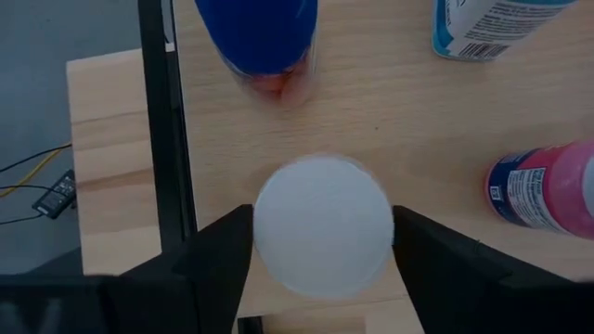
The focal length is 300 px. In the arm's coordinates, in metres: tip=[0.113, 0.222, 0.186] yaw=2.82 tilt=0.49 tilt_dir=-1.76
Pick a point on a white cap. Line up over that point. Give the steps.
White cap: at (322, 211)
Spot straight below the gripper: (326, 222)
Gap right in the picture ≈ -0.002 m
Gap up in the picture ≈ 0.003 m
Picture right, in the arm's axes = (cos(yaw), sin(yaw)) = (cos(2.82), sin(2.82)) = (-0.949, 0.316)
Picture up, in the arm's axes = (-sin(yaw), cos(yaw)) = (-0.316, -0.949)
Move = gap right × picture right + gap up × picture up = -0.002 × (-0.949, 0.316) + 0.003 × (-0.316, -0.949) = (0.001, -0.003) m
Target = tip + move = (0.113, 0.222) + (0.001, -0.003) = (0.114, 0.219) m
Length of the move = √(0.001² + (-0.003)²) = 0.003 m
Lined up before the move (within 0.02 m)? 0.003 < 0.02, so yes
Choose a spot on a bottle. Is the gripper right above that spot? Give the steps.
Bottle: at (261, 29)
Spot straight below the gripper: (326, 222)
Gap right in the picture ≈ -0.018 m
Gap up in the picture ≈ 0.055 m
Picture right, in the arm's axes = (cos(yaw), sin(yaw)) = (cos(2.82), sin(2.82)) = (-0.949, 0.316)
Picture up, in the arm's axes = (-sin(yaw), cos(yaw)) = (-0.316, -0.949)
Move = gap right × picture right + gap up × picture up = -0.018 × (-0.949, 0.316) + 0.055 × (-0.316, -0.949) = (0.000, -0.058) m
Target = tip + move = (0.113, 0.222) + (0.000, -0.058) = (0.113, 0.164) m
Length of the move = √(0.000² + (-0.058)²) = 0.058 m
Lined up (within 0.02 m)? 0.058 ≥ 0.02, so no
